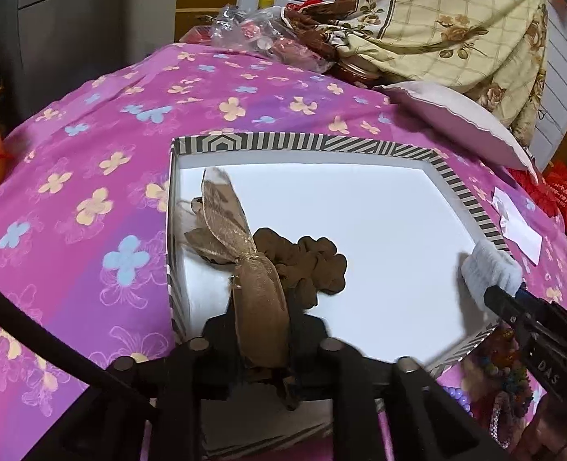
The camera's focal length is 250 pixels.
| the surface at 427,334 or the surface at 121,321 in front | the surface at 121,321 |
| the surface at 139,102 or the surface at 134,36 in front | the surface at 139,102 |
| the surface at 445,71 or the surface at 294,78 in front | the surface at 294,78 |
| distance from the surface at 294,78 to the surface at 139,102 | 0.34 metres |
